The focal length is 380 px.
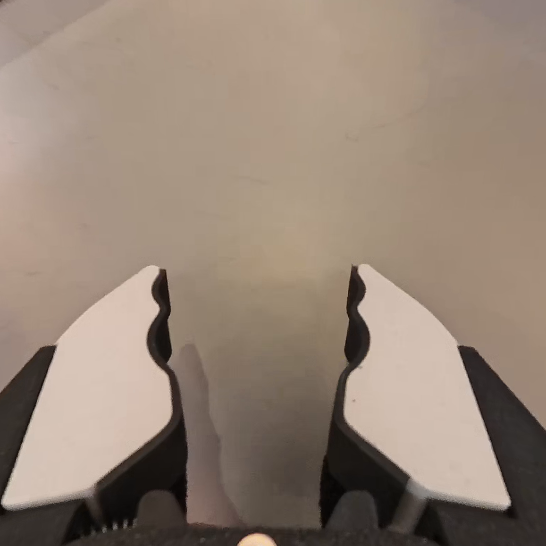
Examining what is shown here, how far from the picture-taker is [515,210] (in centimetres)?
18.5

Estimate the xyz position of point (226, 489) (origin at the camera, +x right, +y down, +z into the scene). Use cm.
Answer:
(-1.8, 8.6, 14.4)

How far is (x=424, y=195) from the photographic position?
19.2cm

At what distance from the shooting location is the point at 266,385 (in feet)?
0.525

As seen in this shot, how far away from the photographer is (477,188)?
19.1cm

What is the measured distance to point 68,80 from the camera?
248mm

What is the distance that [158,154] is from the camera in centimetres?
21.7

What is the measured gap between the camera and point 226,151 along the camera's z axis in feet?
0.702

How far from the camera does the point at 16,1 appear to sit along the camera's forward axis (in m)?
0.286

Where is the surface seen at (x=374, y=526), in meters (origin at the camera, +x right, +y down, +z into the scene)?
(0.015, 0.038, 0.054)

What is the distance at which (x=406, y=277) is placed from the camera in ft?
0.576
